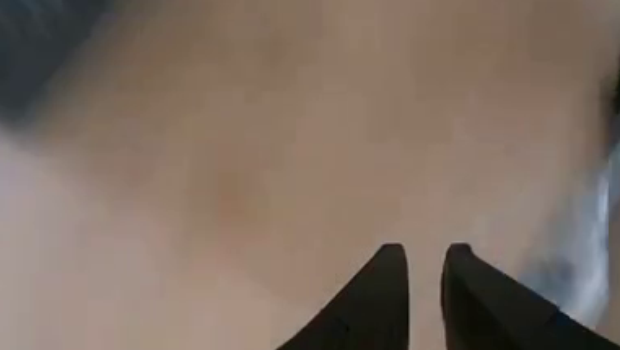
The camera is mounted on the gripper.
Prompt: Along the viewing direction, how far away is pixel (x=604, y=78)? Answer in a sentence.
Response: Pixel (x=604, y=78) lies at roughly 15.2 cm from the camera.

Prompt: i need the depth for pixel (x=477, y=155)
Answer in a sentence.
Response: Pixel (x=477, y=155) lies at roughly 15.8 cm from the camera.

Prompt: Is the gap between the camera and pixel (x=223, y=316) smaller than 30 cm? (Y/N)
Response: Y

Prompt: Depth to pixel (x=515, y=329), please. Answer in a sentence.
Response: In this image, the depth of pixel (x=515, y=329) is roughly 6.6 cm.

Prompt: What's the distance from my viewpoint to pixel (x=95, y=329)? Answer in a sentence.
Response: The photo places pixel (x=95, y=329) at a depth of 18.5 cm.

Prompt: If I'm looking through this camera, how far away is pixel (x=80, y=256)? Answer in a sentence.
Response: The distance between the lens and pixel (x=80, y=256) is 20.2 cm.

